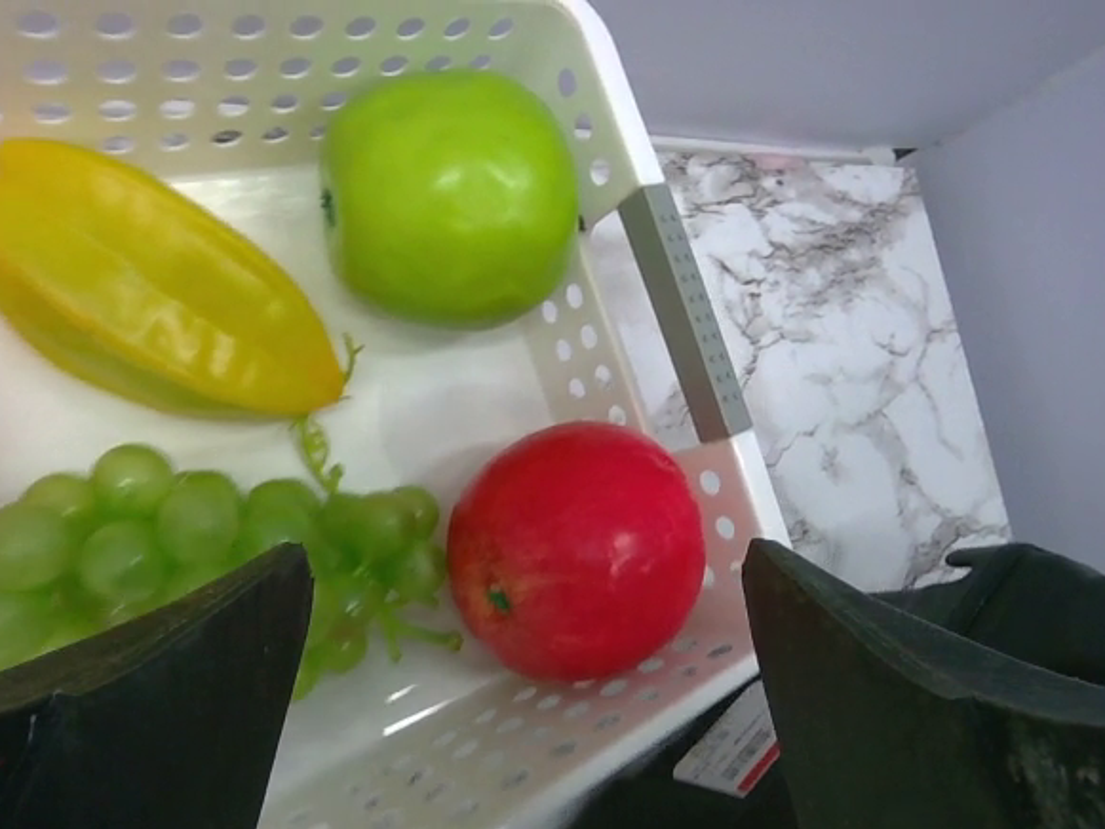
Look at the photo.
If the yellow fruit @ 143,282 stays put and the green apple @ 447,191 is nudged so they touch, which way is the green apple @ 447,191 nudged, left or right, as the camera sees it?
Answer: left
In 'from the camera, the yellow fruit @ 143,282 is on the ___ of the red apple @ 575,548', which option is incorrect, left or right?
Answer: right
